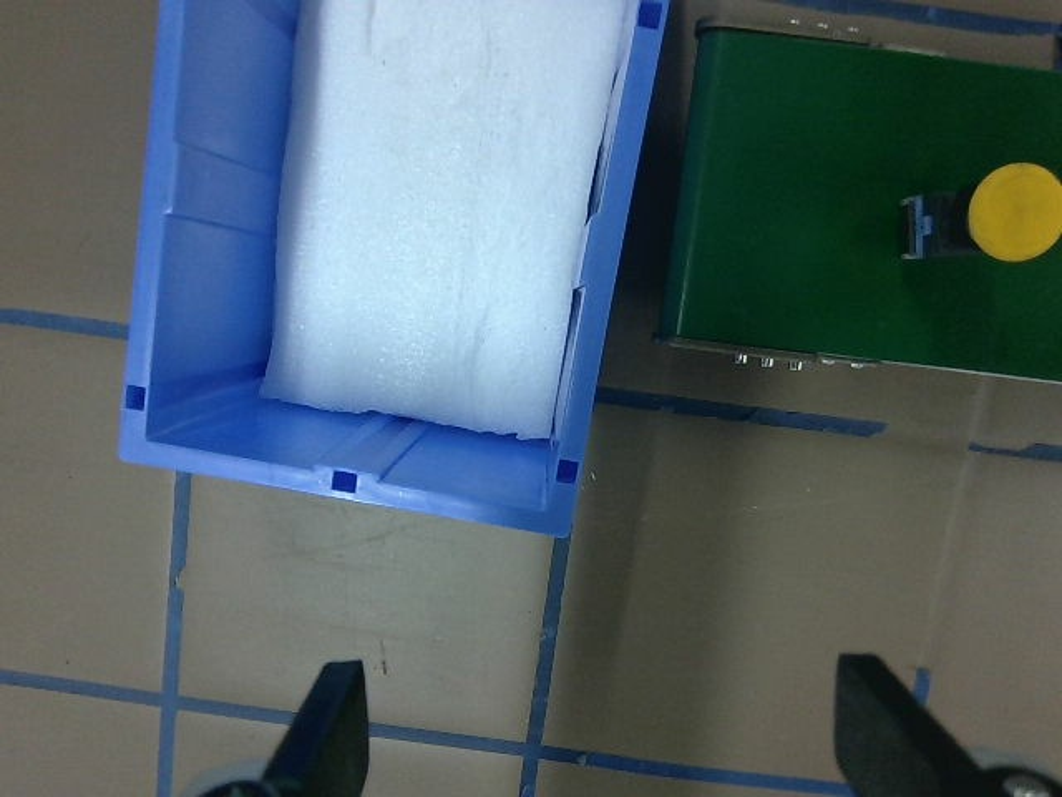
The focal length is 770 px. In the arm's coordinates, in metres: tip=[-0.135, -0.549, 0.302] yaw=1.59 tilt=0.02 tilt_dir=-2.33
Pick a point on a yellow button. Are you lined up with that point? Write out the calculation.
Yellow button: at (1016, 206)
Going straight down, the gripper lands at: (574, 495)
Gap right in the image ~ 0.174 m
Gap up in the image ~ 0.115 m
Image right, in the arm's axes = (cos(yaw), sin(yaw)) = (cos(1.59), sin(1.59)) = (-0.019, 1.000)
Image up, in the arm's axes = (-sin(yaw), cos(yaw)) = (-1.000, -0.019)
Move = gap right * image right + gap up * image up = 0.174 * (-0.019, 1.000) + 0.115 * (-1.000, -0.019) = (-0.118, 0.172) m
Goal = tip + move = (-0.135, -0.549) + (-0.118, 0.172) = (-0.253, -0.377) m
Distance to move = sqrt((-0.118)**2 + 0.172**2) = 0.209 m
Lined up (within 0.02 m)? 0.209 >= 0.02, so no
